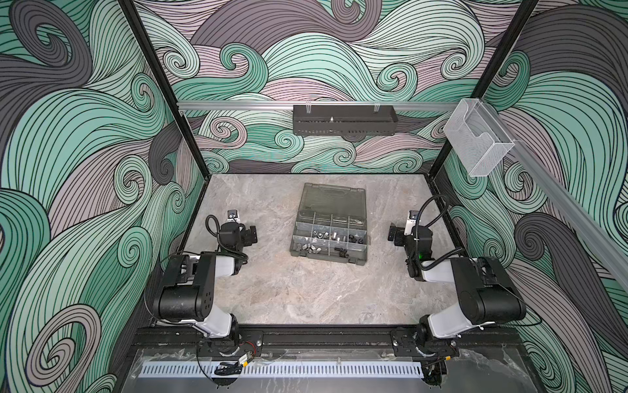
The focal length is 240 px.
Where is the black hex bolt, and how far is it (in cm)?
(342, 253), 93.4 cm
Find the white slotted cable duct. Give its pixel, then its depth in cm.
(245, 369), 71.2 cm
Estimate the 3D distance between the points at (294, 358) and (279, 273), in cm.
27.5
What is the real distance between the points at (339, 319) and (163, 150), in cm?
89.6
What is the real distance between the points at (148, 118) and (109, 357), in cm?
74.0
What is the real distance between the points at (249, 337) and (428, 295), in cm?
63.5
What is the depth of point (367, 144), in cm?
114.5
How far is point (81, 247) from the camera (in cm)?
59.1
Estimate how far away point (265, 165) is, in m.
1.222
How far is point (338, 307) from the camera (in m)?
0.825
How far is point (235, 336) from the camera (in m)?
0.670
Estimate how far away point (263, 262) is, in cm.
93.4
